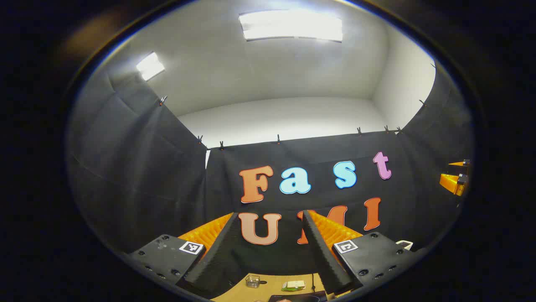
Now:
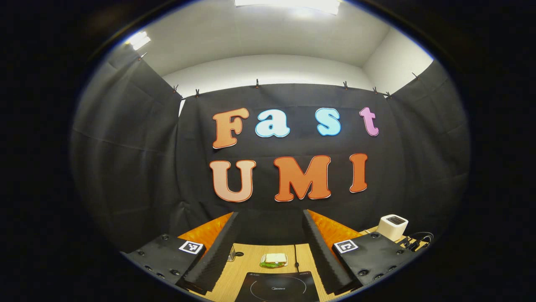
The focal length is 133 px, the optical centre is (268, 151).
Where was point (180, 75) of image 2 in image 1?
[200, 118]
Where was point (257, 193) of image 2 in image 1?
[281, 238]
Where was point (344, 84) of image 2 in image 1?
[358, 131]
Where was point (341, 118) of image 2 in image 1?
[356, 169]
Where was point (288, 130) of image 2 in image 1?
[309, 186]
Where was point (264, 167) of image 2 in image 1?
[288, 219]
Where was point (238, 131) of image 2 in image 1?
[264, 189]
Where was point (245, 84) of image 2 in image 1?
[267, 140]
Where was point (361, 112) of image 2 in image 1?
[374, 159]
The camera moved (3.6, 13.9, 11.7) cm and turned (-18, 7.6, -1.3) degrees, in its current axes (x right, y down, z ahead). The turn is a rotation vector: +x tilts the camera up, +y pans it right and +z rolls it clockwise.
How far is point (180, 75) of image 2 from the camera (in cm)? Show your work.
Same point in image 1: (200, 118)
Lens distortion: too large to triangulate
Depth ≈ 171.1 cm
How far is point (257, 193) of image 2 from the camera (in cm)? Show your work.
Same point in image 1: (281, 238)
Lens distortion: too large to triangulate
Depth ≈ 73.2 cm
